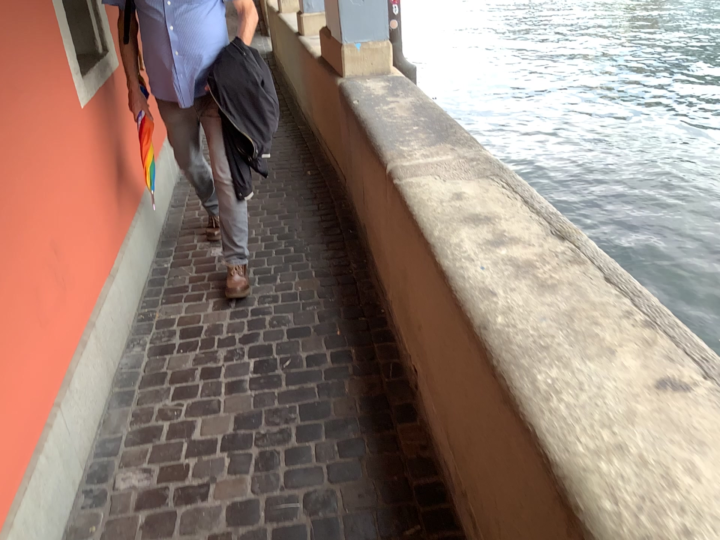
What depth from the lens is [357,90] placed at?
10.4ft

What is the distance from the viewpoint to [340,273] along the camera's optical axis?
2.87 metres

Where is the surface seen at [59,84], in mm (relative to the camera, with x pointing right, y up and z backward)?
(-1019, 643, -2070)

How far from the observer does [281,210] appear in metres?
3.59

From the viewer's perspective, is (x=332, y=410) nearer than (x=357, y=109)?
Yes

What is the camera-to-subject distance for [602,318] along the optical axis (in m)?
1.27

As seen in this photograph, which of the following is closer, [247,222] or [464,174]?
[464,174]

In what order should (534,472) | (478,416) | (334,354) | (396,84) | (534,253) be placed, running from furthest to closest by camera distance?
(396,84)
(334,354)
(534,253)
(478,416)
(534,472)

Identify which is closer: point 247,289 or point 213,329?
point 213,329

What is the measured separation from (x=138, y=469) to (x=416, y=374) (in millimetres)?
933

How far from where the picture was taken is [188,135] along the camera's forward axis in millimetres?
2846

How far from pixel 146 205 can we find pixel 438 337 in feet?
6.81

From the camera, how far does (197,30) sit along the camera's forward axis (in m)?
2.45

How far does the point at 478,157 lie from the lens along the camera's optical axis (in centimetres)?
219

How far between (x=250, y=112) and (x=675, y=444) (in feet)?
6.86

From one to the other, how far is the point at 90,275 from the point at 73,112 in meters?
0.60

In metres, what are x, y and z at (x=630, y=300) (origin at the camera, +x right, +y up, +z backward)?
(0.61, -0.07, -1.33)

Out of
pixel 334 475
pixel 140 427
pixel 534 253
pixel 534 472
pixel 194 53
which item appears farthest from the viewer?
pixel 194 53

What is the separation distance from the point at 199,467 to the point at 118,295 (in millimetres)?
907

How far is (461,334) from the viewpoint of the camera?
1385mm

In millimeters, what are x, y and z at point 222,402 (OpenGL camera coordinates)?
(-459, -460, -2088)

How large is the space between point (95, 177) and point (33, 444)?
1.17 metres

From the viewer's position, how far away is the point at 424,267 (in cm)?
173
